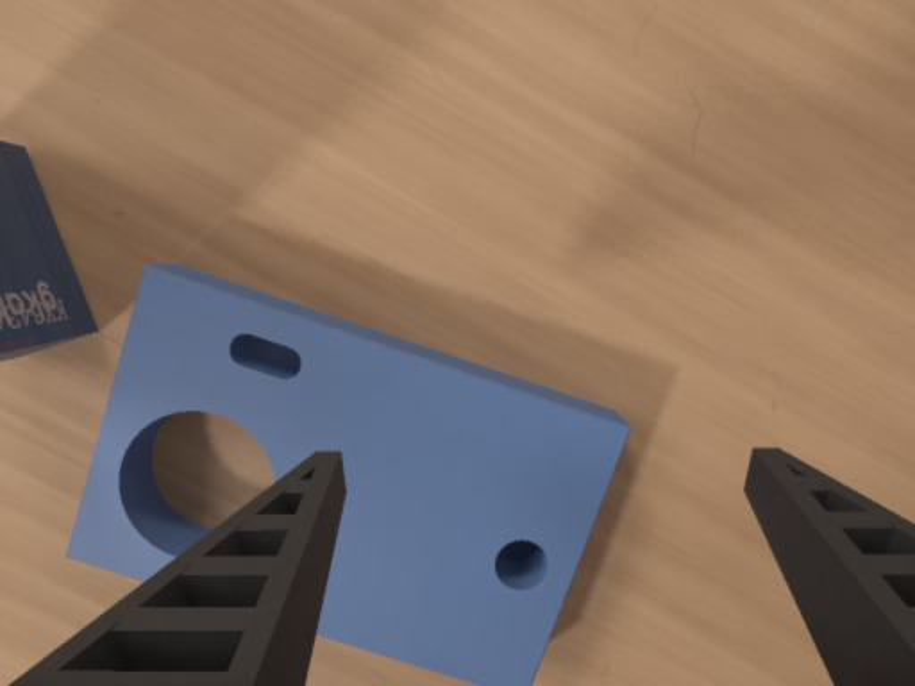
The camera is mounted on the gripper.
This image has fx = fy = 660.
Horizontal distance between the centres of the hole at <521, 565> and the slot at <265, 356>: 2.8 inches
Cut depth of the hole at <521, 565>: 0.5 inches
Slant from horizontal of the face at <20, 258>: 90°
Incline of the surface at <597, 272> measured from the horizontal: 0°
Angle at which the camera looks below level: 82°
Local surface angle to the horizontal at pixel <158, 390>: 0°
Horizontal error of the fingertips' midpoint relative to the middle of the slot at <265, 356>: 2.1 inches
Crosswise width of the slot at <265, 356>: 0.3 inches
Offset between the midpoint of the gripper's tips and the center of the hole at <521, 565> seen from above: 1.3 inches
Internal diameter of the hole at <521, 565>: 0.5 inches
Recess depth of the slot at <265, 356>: 0.3 inches
